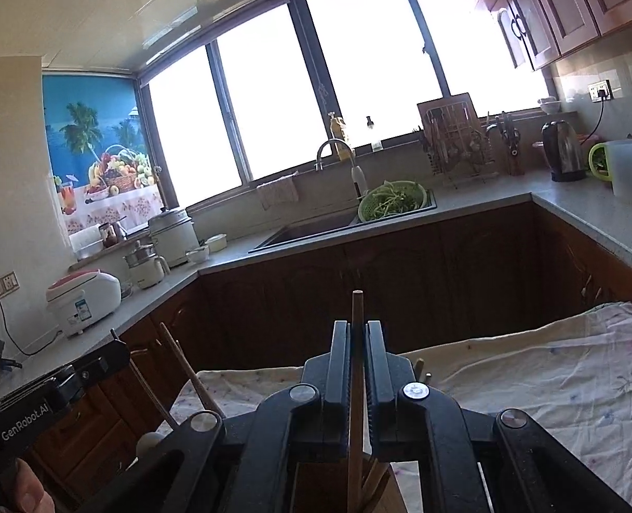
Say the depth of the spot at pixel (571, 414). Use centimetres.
About 23.4cm.
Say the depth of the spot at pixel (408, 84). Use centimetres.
About 154.4cm.
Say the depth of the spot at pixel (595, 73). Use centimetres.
About 80.3cm.
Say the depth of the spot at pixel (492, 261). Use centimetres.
About 103.1cm.
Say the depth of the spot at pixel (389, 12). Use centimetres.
About 142.4cm.
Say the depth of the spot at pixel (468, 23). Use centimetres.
About 130.1cm.
